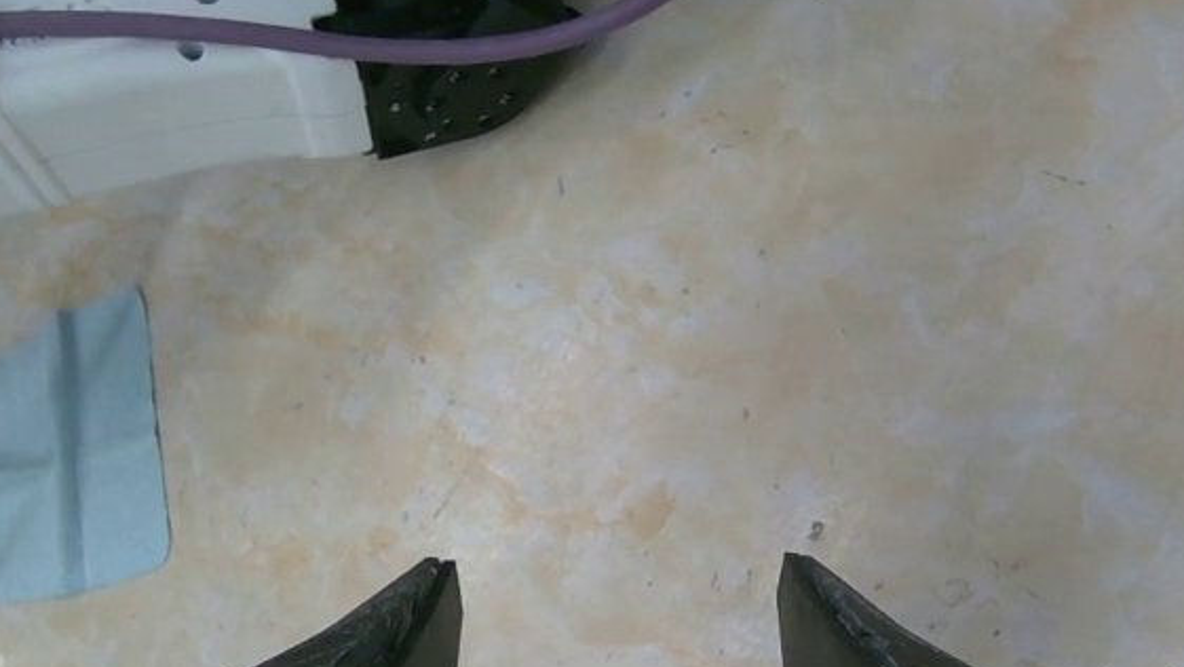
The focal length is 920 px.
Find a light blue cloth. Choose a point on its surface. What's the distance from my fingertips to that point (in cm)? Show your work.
Where the fingertips would meet: pixel (617, 575), depth ~ 14.9 cm
Light blue cloth: pixel (60, 484), depth ~ 42.7 cm
Forward = object depth - fingertip depth = 42.7 - 14.9 = 27.8 cm
Right of the fingertips ~ -27.1 cm
Down from the fingertips ~ -0.4 cm
Distance = sqrt(forward**2 + right**2 + down**2) = sqrt(27.8**2 + (-27.1)**2 + (-0.4)**2) = 38.8 cm
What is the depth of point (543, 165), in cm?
34.2
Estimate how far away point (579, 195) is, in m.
0.335
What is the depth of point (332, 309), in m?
0.375
